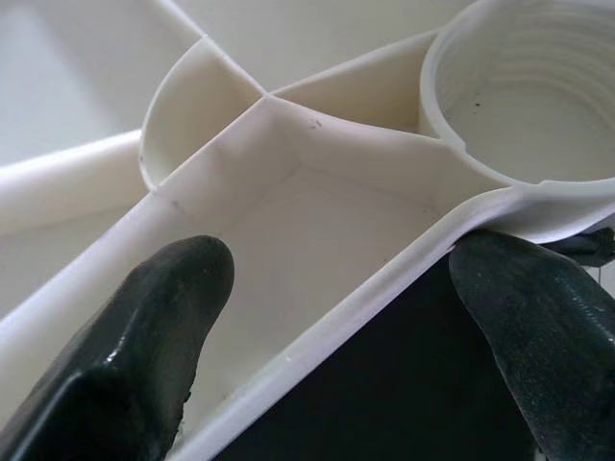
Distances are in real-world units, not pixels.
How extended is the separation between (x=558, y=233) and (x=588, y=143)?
3.0 centimetres

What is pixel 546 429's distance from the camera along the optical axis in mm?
65

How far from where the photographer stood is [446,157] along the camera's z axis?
0.09m

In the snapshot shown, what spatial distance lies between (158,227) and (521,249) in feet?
0.28

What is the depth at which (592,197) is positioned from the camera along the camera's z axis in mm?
84

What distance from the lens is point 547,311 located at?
6.5 cm

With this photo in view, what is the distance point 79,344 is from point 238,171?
63 mm

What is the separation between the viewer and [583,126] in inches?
4.26

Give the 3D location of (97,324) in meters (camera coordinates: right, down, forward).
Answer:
(-0.033, 0.015, 0.060)

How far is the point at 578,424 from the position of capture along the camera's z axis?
0.06 meters

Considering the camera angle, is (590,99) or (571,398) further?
(590,99)

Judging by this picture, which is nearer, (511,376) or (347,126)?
(511,376)

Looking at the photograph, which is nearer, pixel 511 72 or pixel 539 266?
pixel 539 266

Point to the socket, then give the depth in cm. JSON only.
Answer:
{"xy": [523, 107], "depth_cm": 11.5}

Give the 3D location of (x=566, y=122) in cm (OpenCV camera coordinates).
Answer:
(7.1, -3.0, 10.9)

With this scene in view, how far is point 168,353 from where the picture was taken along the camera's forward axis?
6.4 centimetres

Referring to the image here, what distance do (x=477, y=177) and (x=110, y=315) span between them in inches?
3.10

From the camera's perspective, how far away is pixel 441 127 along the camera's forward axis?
3.53 inches
